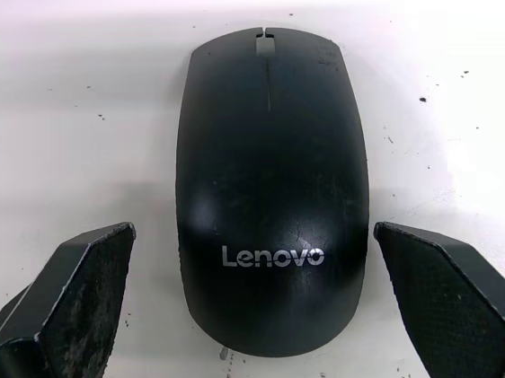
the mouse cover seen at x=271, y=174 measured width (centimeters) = 5.4
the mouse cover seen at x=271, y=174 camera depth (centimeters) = 9.3
